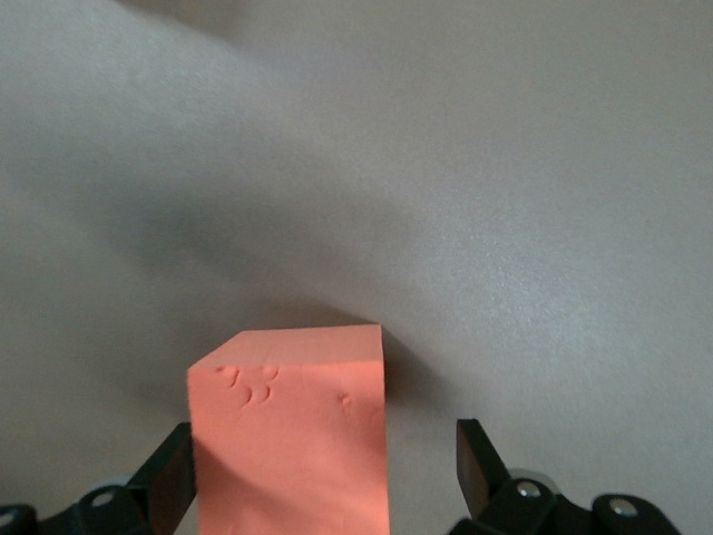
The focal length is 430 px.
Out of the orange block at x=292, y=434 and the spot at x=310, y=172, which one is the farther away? The spot at x=310, y=172 is more distant.
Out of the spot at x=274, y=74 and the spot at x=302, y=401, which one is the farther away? The spot at x=274, y=74 is more distant.
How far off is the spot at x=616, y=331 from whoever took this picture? Looks like 18.6 cm.
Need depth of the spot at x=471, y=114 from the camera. I'd say 18.1 cm.
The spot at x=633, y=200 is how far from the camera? About 18.2 cm from the camera.
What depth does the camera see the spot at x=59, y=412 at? Approximately 19.5 cm.
